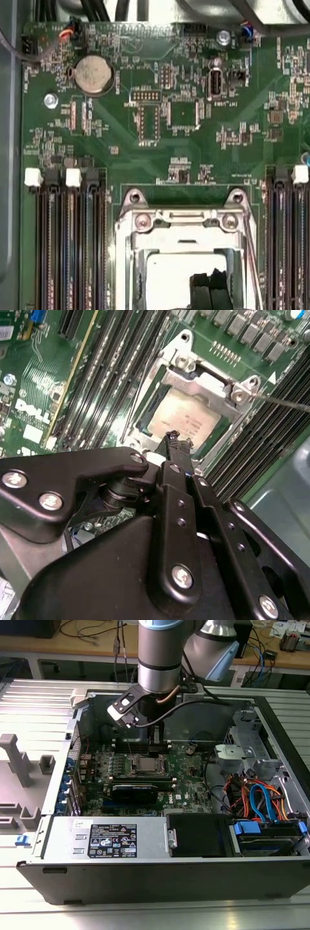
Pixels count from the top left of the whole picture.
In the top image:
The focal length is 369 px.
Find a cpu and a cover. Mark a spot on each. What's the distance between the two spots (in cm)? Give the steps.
Cpu: at (167, 277), depth ~ 19.1 cm
Cover: at (181, 224), depth ~ 19.4 cm
Offset in the image plane ~ 2.8 cm
Depth offset = 19.4 - 19.1 = 0.3 cm
Straight-line distance = sqrt(offset in the image plane**2 + depth offset**2) = sqrt(2.8**2 + 0.3**2) = 2.8 cm
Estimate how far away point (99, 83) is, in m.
0.20
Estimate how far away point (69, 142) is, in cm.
20.1
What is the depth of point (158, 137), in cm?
20.1
